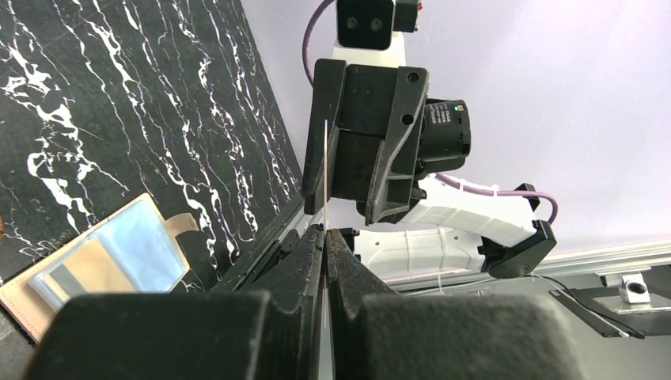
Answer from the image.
If I drew a straight line from pixel <603, 222> to pixel <228, 152>, how long would it be (centimetres)? Tell me briefly.
From pixel <603, 222> to pixel <228, 152> it is 78.4 centimetres.
Estimate the distance from the camera to pixel <228, 152>. Give it in centimetres. Answer in a sentence.
The estimated depth of pixel <228, 152> from the camera is 54.2 centimetres.
distance camera pixel <64, 125>
Give it in centimetres. Tell me briefly.
The camera sees pixel <64, 125> at a depth of 30.3 centimetres.
